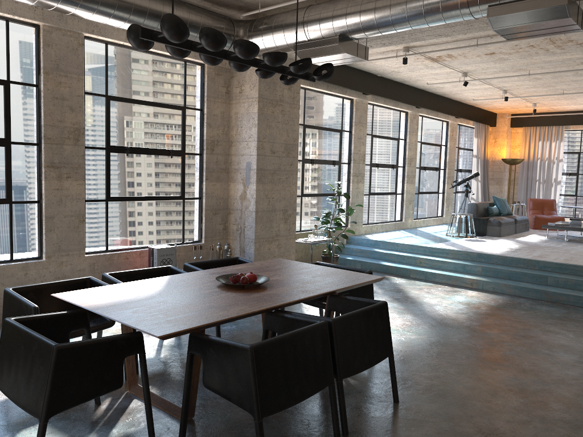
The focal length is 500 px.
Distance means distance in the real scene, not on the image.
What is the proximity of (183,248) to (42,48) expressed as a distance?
299 centimetres

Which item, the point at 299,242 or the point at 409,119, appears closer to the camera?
the point at 299,242

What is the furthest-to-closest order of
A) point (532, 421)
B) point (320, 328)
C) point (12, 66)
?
point (12, 66) → point (532, 421) → point (320, 328)

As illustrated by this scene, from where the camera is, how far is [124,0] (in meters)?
5.25

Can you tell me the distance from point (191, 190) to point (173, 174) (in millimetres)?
377

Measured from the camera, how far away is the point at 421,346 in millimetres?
4989

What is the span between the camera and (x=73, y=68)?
5.64m

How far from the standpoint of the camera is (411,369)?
4387 millimetres

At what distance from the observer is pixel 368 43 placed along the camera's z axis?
6352 millimetres

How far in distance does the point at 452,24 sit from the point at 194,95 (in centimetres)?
348

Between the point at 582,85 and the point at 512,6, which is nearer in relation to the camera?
the point at 512,6

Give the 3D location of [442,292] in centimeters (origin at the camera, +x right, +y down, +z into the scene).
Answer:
(221, 108, 738)

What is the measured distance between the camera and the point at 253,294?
148 inches

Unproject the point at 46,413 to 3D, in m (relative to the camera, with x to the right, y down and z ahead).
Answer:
(-1.26, 1.00, 2.59)

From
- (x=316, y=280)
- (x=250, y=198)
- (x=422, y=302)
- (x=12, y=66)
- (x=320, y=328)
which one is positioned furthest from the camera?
(x=250, y=198)

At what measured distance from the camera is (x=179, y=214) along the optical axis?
698 centimetres

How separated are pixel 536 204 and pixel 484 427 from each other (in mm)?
11000

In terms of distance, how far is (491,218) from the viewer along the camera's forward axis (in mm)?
10782

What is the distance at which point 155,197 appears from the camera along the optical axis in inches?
262

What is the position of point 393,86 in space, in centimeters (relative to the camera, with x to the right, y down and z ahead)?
(211, -274, 1050)

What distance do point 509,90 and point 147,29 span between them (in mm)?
10000

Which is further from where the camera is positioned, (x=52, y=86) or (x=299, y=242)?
(x=299, y=242)

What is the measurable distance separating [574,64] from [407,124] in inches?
148
